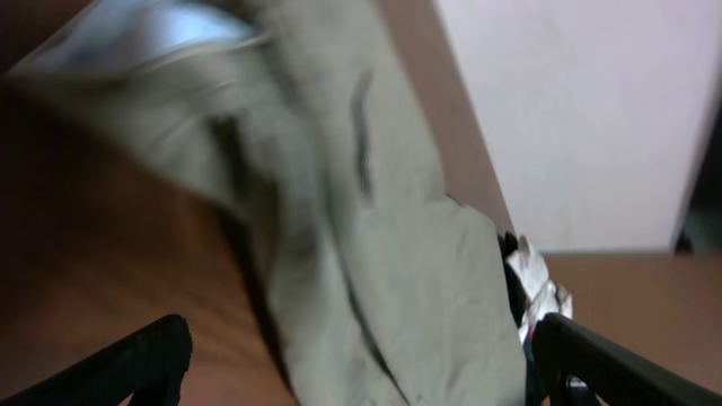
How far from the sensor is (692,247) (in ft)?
3.034

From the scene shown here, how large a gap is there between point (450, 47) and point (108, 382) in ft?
2.013

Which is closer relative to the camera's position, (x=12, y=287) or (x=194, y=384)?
(x=12, y=287)

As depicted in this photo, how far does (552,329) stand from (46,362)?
0.497 feet

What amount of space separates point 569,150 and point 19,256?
822 mm

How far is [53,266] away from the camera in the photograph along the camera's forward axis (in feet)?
0.394

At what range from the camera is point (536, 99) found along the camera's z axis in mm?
650

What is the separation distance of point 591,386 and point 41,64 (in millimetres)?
181

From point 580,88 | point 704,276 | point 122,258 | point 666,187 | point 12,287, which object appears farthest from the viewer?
point 704,276

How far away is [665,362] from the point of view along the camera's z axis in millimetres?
803

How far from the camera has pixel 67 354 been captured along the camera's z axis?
0.398 ft

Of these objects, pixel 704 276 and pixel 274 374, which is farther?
pixel 704 276

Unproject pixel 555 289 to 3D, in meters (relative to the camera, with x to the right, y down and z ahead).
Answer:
(0.379, 0.168, 0.719)

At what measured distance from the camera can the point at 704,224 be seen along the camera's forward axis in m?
0.894

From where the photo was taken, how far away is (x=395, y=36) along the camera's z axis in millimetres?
388

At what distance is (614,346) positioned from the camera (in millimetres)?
72

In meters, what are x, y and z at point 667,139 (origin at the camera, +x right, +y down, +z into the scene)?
(0.562, -0.121, 0.671)
